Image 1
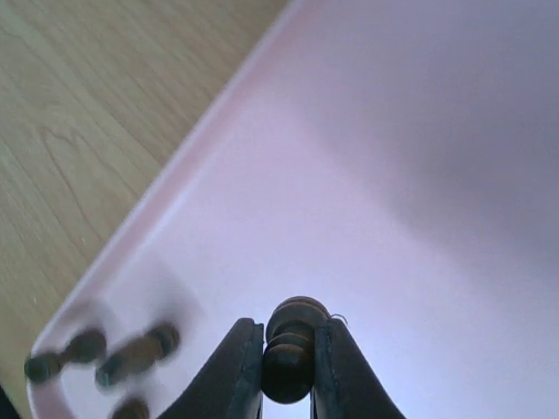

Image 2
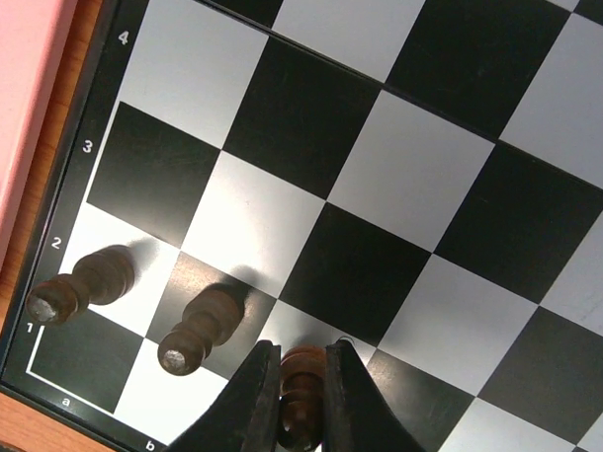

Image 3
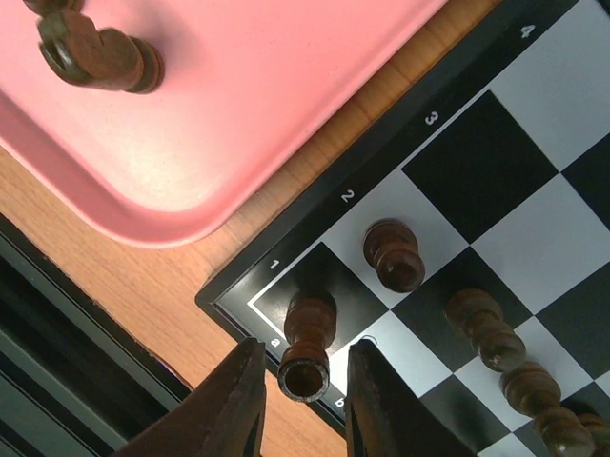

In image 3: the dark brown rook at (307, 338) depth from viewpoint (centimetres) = 10.3
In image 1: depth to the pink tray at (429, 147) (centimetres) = 14.8
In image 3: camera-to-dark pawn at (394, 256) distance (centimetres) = 8.9
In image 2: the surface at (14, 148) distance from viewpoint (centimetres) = 11.3
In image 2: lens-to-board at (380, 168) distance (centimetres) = 10.1
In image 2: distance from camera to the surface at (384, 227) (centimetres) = 10.4
